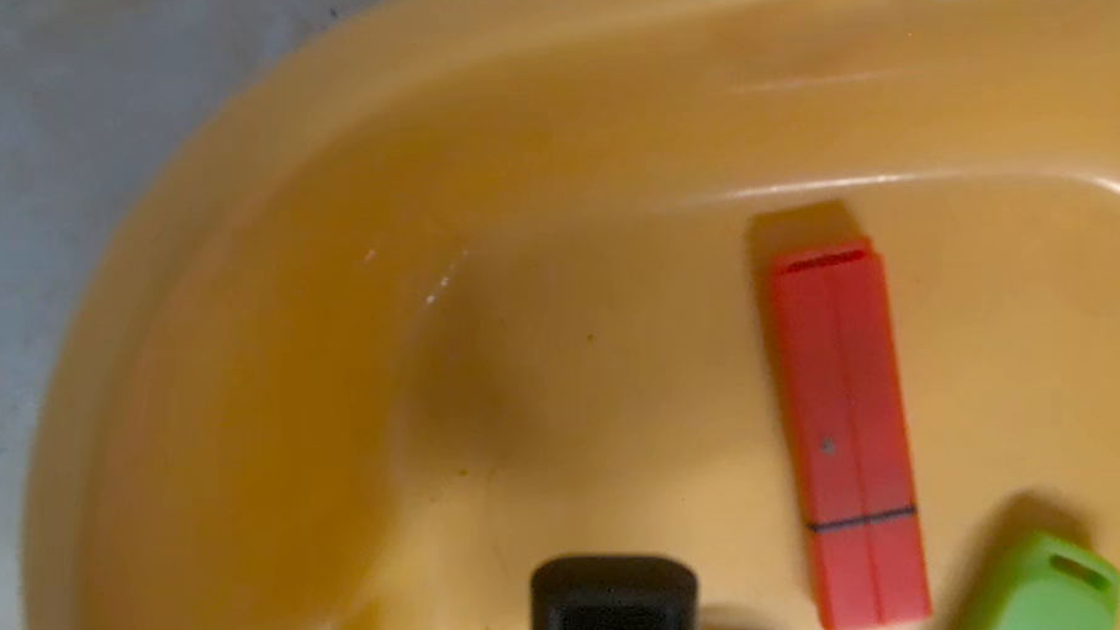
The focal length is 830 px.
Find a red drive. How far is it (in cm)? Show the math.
Location: (834, 335)
Opposite edges: (821, 248), (874, 625)
Size in pixels = sqrt((874 - 821)**2 + (625 - 248)**2) = 381 px
Real size ~ 5.6 cm
Depth = focal length * real size / size in pixels = 830 * 5.6 / 381 = 12.2 cm
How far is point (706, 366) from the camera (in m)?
0.131
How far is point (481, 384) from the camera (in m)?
0.132
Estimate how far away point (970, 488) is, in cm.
13.5
